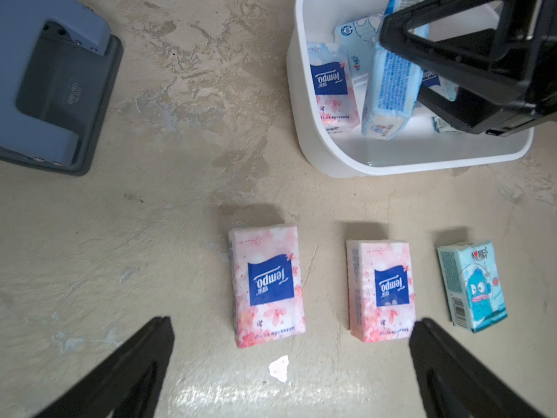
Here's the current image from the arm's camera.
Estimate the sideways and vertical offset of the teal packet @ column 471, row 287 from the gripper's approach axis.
Move the gripper 6.5 inches right and 3.8 inches down.
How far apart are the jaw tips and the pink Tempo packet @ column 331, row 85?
The pink Tempo packet @ column 331, row 85 is 7.4 inches away.
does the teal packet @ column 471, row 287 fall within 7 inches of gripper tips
no
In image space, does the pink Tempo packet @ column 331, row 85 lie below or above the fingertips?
The pink Tempo packet @ column 331, row 85 appears above the fingertips in the image.
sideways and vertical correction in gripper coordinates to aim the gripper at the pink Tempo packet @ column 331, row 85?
Shift 1.3 inches right and 2.4 inches up.
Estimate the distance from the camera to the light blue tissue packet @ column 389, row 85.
It's roughly 6.7 inches from the lens.
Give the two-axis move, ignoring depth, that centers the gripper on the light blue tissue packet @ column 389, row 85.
Adjust 2.5 inches right and 2.7 inches up.
